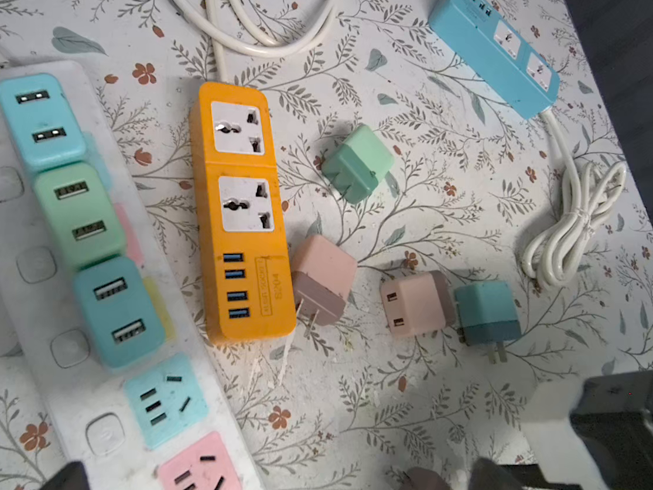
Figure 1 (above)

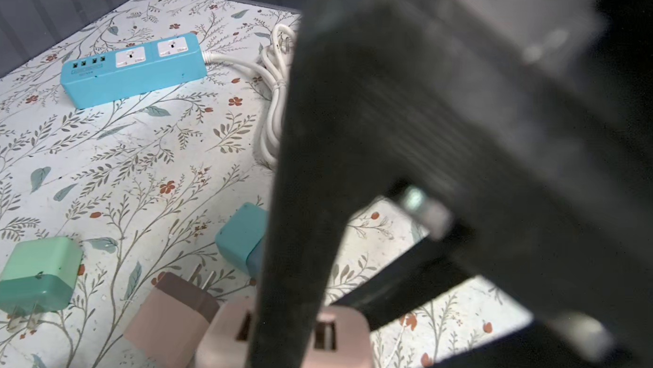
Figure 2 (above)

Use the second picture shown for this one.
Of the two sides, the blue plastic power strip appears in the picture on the left.
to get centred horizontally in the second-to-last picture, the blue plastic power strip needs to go left.
